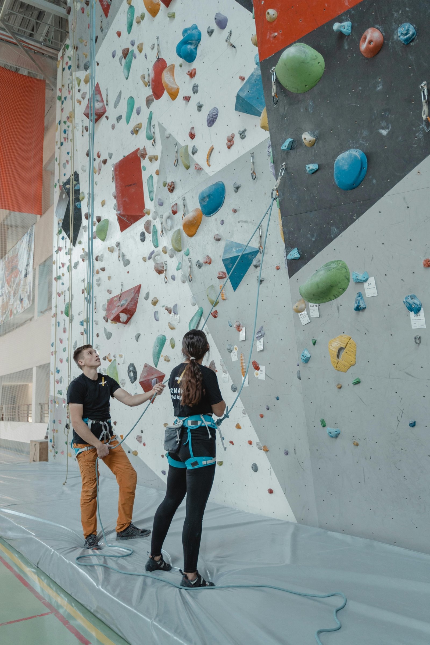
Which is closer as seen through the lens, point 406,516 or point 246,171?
point 406,516

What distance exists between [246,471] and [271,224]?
5.26 feet

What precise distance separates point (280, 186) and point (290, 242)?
345 mm

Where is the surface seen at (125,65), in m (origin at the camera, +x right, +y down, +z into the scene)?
(-0.87, -2.50, 4.51)

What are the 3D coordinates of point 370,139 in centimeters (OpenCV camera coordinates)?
(77, -90, 228)

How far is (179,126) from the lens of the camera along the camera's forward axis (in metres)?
3.68

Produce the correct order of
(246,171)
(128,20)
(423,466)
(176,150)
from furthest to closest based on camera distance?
(128,20)
(176,150)
(246,171)
(423,466)

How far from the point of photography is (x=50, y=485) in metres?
4.33

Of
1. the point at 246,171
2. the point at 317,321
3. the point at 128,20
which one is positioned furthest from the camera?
the point at 128,20

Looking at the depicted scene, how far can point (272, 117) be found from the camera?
2.75 metres

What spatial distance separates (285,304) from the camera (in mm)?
2771

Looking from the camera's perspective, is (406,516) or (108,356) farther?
(108,356)

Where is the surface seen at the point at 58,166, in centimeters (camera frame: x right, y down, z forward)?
(-218, -217, 644)

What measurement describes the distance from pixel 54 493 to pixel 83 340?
1941 mm

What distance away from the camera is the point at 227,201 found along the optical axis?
3.18m

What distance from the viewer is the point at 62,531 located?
270 cm

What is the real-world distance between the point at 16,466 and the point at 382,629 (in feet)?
16.6

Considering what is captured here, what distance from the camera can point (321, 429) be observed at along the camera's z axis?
254cm

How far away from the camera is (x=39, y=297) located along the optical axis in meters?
7.51

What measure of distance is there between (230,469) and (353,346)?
4.35 ft

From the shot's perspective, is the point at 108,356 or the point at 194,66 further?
the point at 108,356

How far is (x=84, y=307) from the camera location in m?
5.37

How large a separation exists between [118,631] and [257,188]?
242cm
